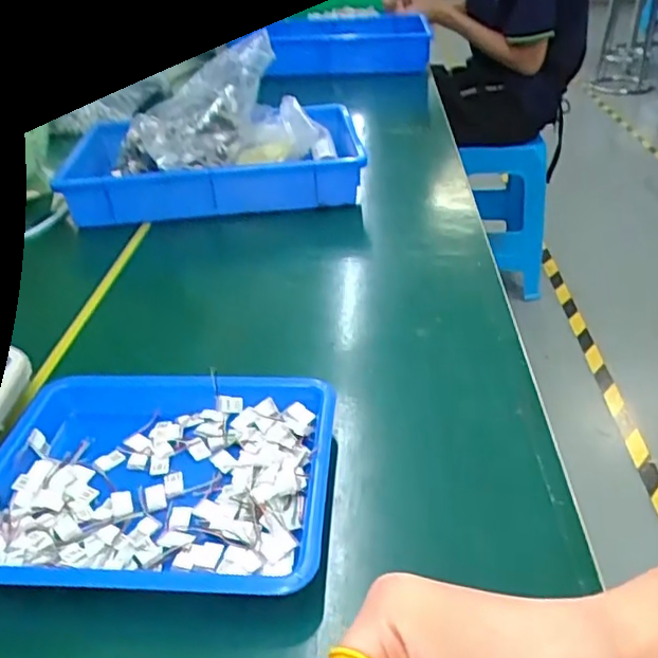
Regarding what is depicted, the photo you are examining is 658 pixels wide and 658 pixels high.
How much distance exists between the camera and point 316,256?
0.675 metres

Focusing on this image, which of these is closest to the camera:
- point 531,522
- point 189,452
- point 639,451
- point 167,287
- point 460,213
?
point 531,522

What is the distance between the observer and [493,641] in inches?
7.67

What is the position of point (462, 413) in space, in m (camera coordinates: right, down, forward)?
(0.098, 0.062, 0.467)

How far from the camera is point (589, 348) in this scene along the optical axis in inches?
69.75

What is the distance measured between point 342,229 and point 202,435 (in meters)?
0.367

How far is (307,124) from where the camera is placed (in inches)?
31.95

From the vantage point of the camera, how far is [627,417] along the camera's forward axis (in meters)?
1.538

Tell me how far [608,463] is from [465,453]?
3.923 ft

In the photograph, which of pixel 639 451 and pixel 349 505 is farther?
pixel 639 451

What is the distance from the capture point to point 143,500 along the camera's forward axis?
39.6 centimetres

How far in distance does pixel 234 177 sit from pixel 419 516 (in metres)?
0.476

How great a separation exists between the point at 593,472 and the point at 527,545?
3.946 ft

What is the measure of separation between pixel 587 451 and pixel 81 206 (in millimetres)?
1243

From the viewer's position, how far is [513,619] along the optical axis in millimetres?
203

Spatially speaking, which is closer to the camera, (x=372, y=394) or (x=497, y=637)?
(x=497, y=637)

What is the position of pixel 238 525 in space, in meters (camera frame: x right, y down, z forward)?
(-0.053, 0.115, 0.372)

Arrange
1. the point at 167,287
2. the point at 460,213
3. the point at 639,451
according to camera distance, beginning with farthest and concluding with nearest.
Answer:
the point at 639,451 → the point at 460,213 → the point at 167,287

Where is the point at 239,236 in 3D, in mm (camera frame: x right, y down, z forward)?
(-102, -106, 726)

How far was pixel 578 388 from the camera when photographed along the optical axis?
1.639 metres

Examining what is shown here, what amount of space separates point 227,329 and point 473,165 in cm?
140.0

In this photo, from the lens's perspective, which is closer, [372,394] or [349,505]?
[349,505]

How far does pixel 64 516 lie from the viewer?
38.8 centimetres
